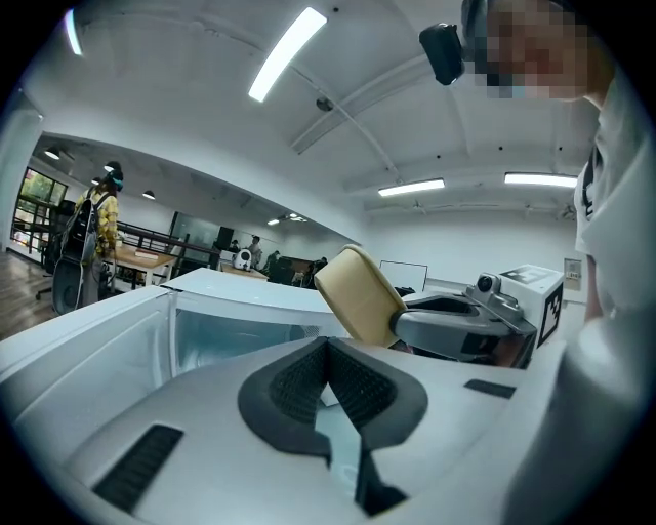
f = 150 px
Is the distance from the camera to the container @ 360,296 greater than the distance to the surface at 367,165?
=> No.
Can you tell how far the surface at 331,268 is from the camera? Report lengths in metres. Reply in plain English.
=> The surface at 331,268 appears at a camera distance of 0.127 m.
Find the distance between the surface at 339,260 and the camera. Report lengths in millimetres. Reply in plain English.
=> From the viewpoint of this photo, the surface at 339,260 is 127 mm away.
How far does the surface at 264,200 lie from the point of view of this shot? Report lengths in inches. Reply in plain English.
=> In this image, the depth of the surface at 264,200 is roughly 107.9 in.
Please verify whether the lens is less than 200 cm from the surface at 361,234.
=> No.
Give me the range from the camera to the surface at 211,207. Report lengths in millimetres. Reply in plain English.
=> From where the picture was taken, the surface at 211,207 is about 3331 mm away.
